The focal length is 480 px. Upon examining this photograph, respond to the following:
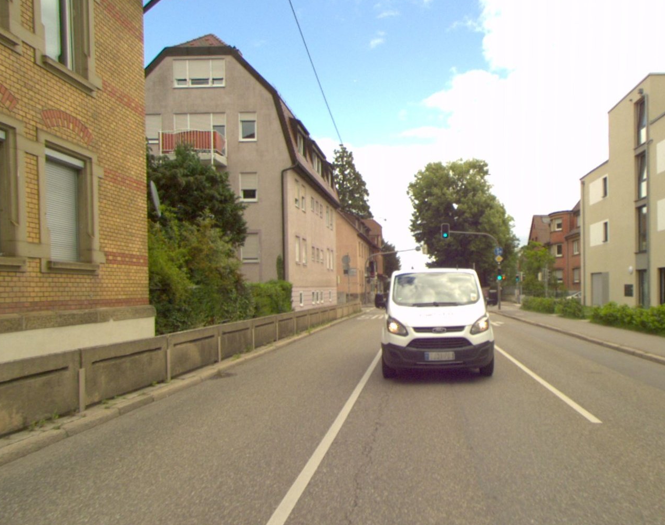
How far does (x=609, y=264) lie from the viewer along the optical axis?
90.1 ft

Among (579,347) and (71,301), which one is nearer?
(71,301)

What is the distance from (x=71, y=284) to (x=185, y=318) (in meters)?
4.17

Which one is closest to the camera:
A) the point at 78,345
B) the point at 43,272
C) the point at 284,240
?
the point at 43,272

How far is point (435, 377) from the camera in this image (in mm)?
8858

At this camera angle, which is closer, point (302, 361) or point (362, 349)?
point (302, 361)

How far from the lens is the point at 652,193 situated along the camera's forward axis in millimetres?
22155

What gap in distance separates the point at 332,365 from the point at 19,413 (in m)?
6.24

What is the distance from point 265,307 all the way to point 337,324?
543 cm

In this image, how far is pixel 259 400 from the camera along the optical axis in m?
7.83

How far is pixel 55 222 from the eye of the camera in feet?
30.6

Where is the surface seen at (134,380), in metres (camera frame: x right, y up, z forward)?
(-2.90, -1.82, 7.84)

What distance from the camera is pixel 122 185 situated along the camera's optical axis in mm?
10902

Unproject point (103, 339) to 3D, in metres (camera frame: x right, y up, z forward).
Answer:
(-4.18, -1.48, 9.90)

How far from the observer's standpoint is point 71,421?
6470 mm

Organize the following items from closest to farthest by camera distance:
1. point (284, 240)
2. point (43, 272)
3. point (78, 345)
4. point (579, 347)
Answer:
point (43, 272), point (78, 345), point (579, 347), point (284, 240)

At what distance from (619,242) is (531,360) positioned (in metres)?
20.0

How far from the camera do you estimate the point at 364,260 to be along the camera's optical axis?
5203cm

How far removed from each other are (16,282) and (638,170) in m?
27.2

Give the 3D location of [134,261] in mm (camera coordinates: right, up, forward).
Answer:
(-4024, -21, 11094)

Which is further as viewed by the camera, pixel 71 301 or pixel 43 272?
pixel 71 301

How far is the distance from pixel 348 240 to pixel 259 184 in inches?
986

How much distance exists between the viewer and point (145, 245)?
11518 millimetres
